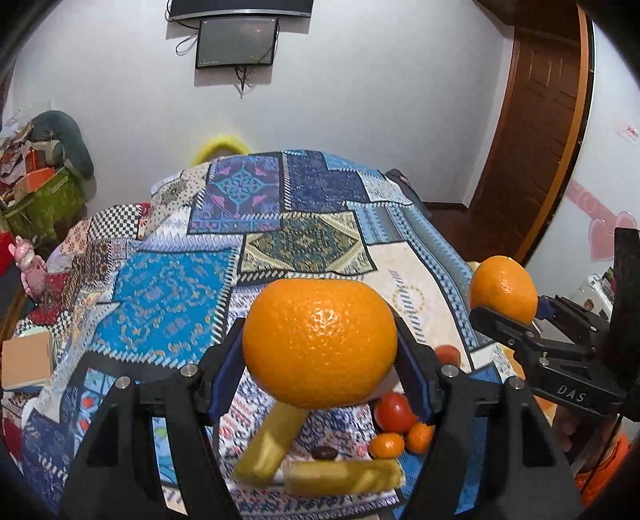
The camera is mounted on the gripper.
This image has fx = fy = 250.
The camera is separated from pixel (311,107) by 122.0 cm.
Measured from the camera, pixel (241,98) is 106.7 cm away.
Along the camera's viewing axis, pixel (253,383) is 24.1 cm out.
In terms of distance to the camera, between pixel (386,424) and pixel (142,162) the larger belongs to pixel (142,162).
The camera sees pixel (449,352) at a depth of 26.7 cm.
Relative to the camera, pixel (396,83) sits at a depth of 122.3 cm.
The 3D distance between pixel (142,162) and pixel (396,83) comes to 162.1 cm.
